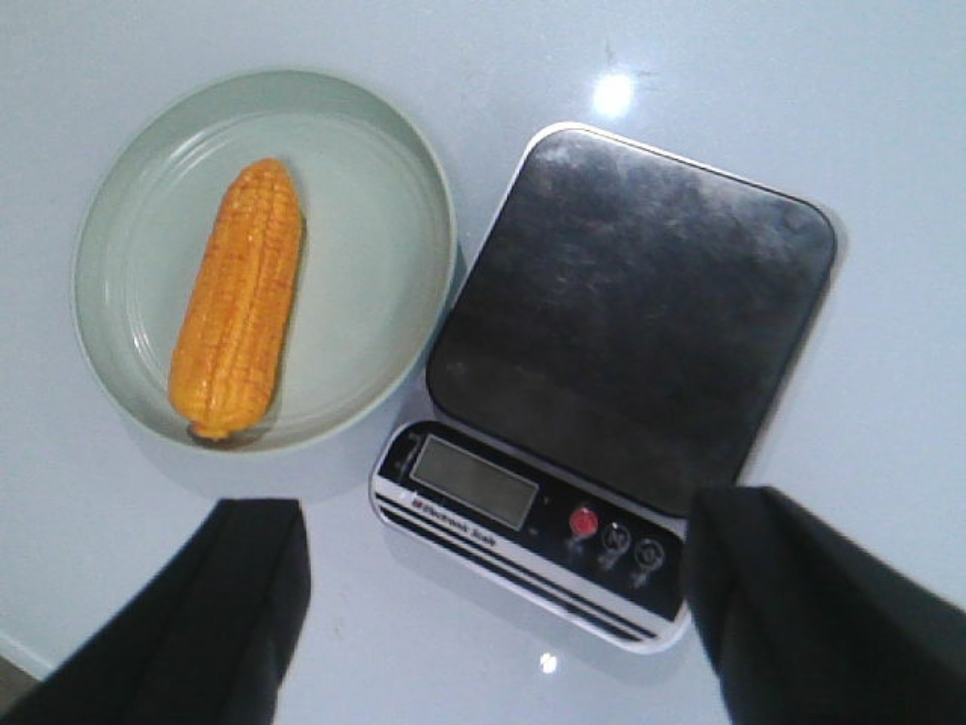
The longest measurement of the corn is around 13.4 cm.
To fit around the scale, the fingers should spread 13.4 cm.
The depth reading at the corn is 33.5 cm.
